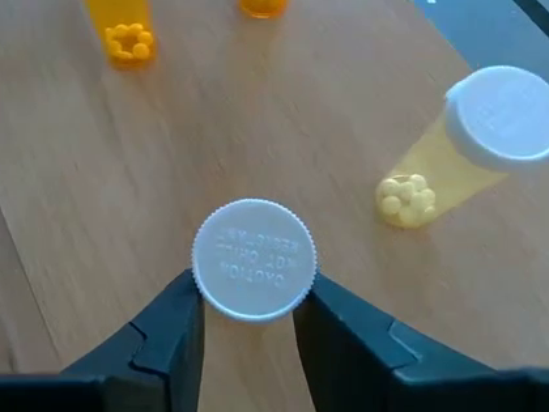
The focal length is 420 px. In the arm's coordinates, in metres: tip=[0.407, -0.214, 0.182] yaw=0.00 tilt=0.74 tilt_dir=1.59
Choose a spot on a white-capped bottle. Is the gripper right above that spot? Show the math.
White-capped bottle: pixel (254, 259)
Spot straight below the gripper: (254, 284)
Gap right in the image ~ -0.002 m
Gap up in the image ~ 0.001 m
Image right, in the arm's axes = (cos(yaw), sin(yaw)) = (cos(0.00), sin(0.00)) = (1.000, 0.000)
Image up, in the arm's axes = (-sin(yaw), cos(yaw)) = (0.000, 1.000)
Move = gap right * image right + gap up * image up = -0.002 * (1.000, 0.000) + 0.001 * (0.000, 1.000) = (-0.002, 0.001) m
Target = tip + move = (0.407, -0.214) + (-0.002, 0.001) = (0.405, -0.213) m
Distance to move = sqrt((-0.002)**2 + 0.001**2) = 0.002 m
Lined up (within 0.02 m)? 0.002 < 0.02, so yes
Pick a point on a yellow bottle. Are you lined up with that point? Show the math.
Yellow bottle: pixel (473, 143)
Spot straight below the gripper: (254, 284)
Gap right in the image ~ 0.050 m
Gap up in the image ~ 0.028 m
Image right, in the arm's axes = (cos(yaw), sin(yaw)) = (cos(0.00), sin(0.00)) = (1.000, 0.000)
Image up, in the arm's axes = (-sin(yaw), cos(yaw)) = (0.000, 1.000)
Move = gap right * image right + gap up * image up = 0.050 * (1.000, 0.000) + 0.028 * (0.000, 1.000) = (0.050, 0.028) m
Target = tip + move = (0.407, -0.214) + (0.050, 0.028) = (0.457, -0.186) m
Distance to move = sqrt(0.050**2 + 0.028**2) = 0.057 m
Lined up (within 0.02 m)? 0.057 >= 0.02, so no
